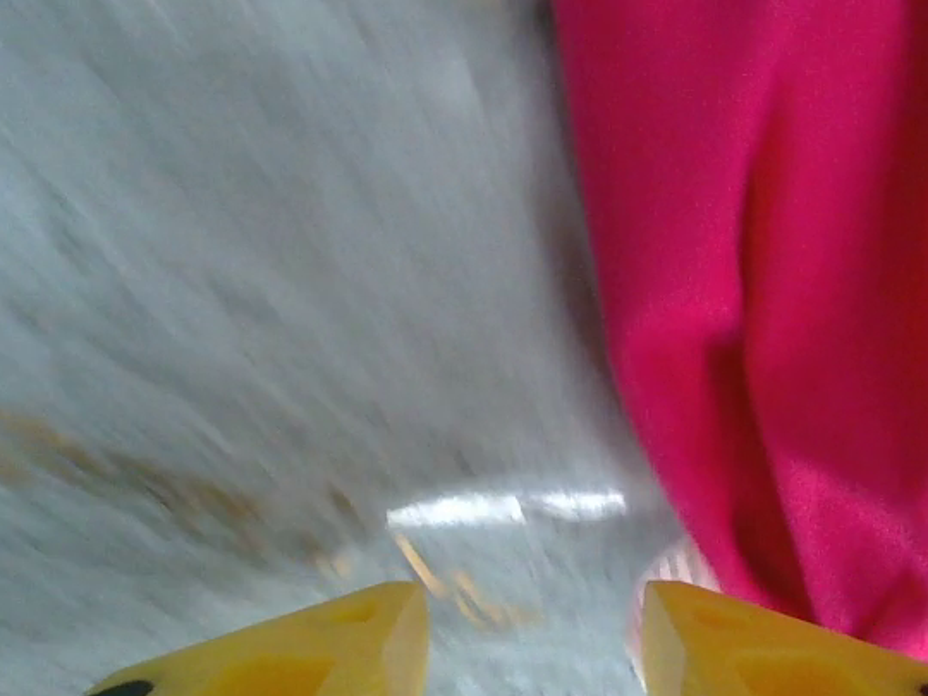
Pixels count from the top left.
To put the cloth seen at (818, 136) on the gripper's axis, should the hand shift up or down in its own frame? up
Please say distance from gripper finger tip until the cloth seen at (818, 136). 9.0 centimeters
